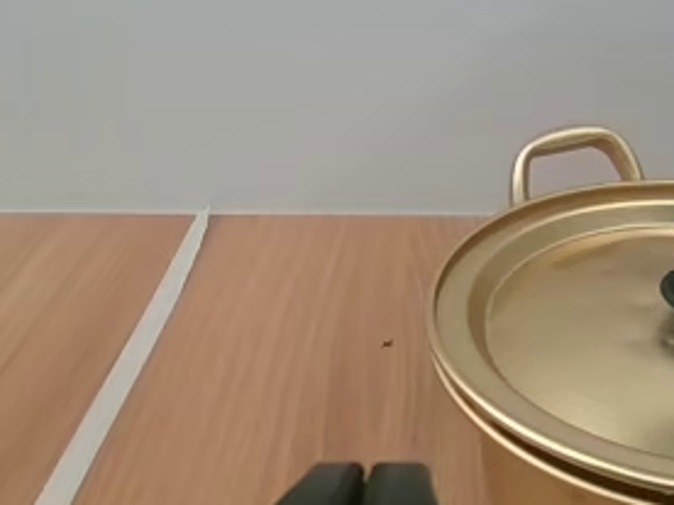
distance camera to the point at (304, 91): 0.476 meters
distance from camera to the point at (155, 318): 0.434 meters
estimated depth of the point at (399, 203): 0.501 meters
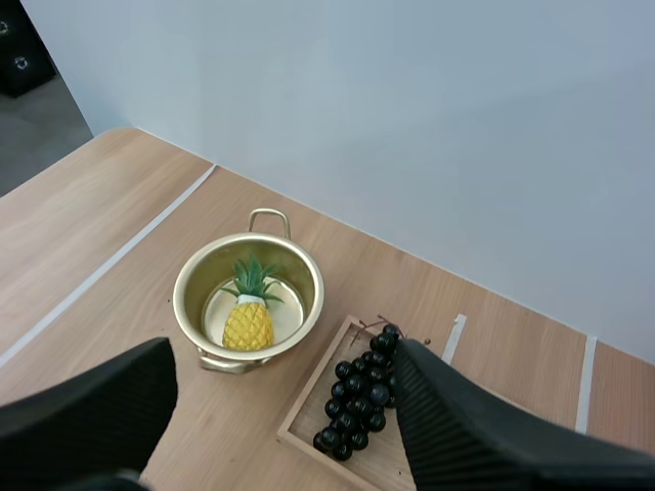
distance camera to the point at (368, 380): 0.419 meters
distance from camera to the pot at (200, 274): 0.478 meters
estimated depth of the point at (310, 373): 0.468 meters
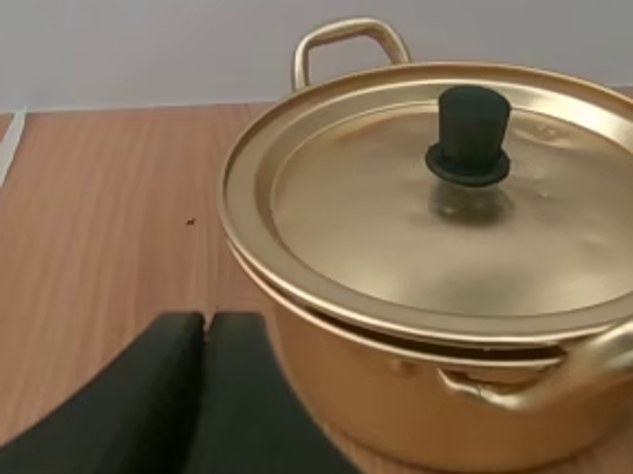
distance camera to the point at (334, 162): 0.307 meters
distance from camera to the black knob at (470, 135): 0.273 meters
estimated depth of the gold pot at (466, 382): 0.239 meters
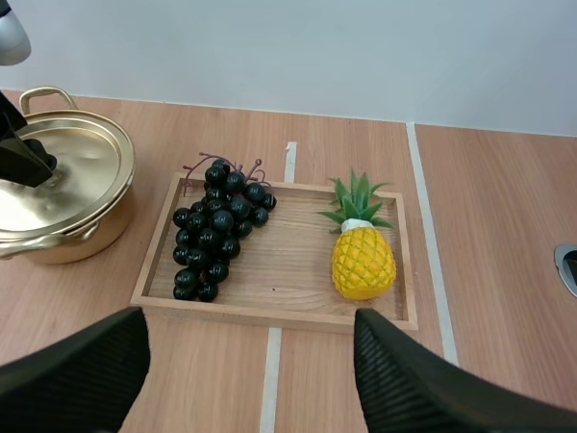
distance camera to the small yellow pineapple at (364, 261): 0.325 meters
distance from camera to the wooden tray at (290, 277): 0.376 meters
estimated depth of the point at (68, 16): 0.442 meters
